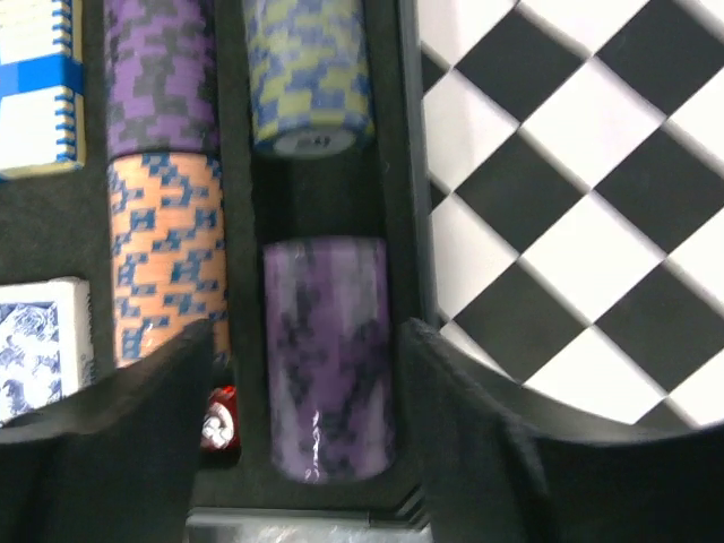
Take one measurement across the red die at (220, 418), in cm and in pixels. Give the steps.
Real span ≈ 2.1 cm
Endpoints: (220, 388), (220, 449)
Span in pixels = 449 − 388 = 61 px
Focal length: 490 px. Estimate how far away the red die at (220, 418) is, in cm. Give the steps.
Distance = focal length × real span / span in pixels = 490 × 2.1 / 61 = 16.9 cm
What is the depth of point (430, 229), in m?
0.152
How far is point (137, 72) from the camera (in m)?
0.156
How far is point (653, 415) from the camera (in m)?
0.183
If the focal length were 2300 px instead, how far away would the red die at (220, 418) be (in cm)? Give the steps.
Distance = focal length × real span / span in pixels = 2300 × 2.1 / 61 = 79.2 cm
